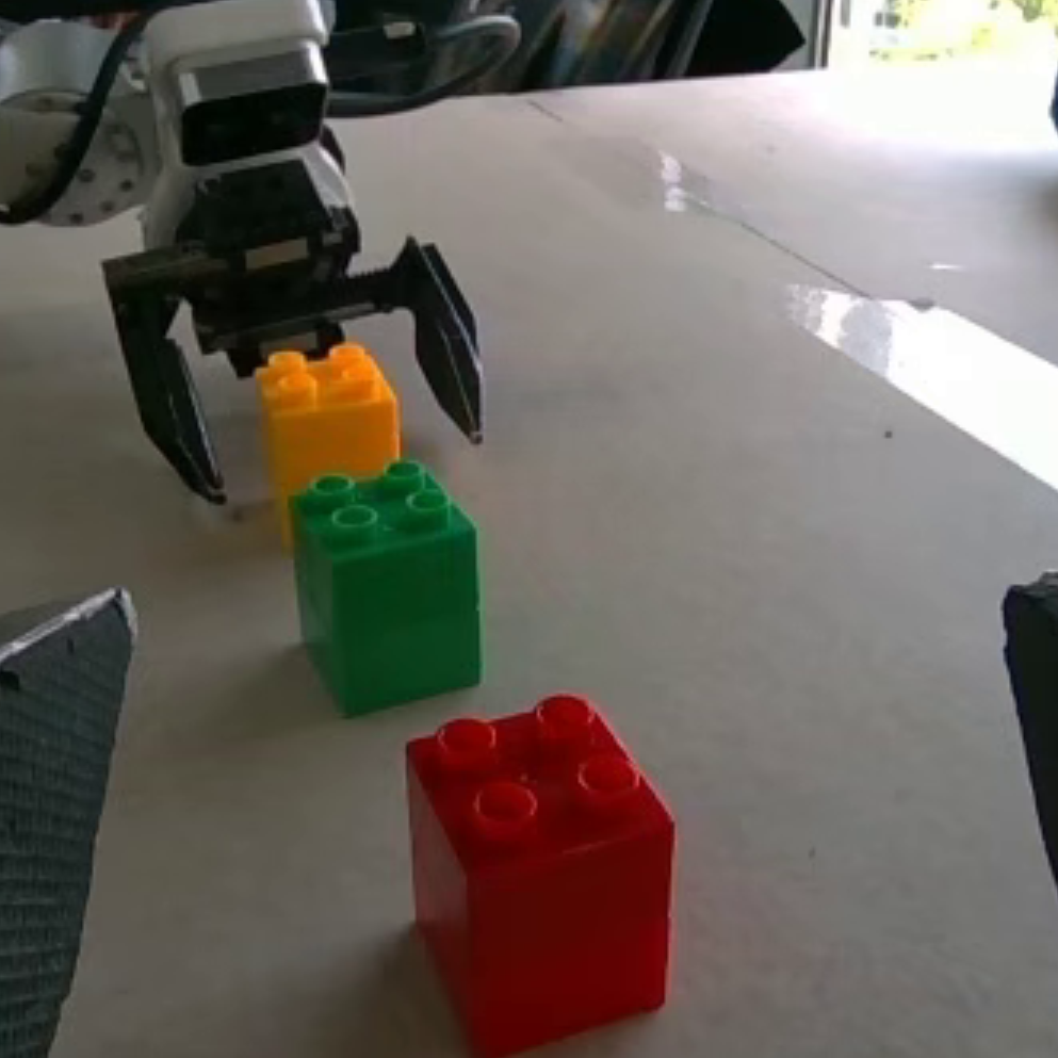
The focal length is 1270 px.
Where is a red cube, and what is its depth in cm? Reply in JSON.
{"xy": [541, 861], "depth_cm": 17.0}
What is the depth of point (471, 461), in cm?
35.2
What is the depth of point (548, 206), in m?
0.58
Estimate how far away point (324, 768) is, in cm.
24.3
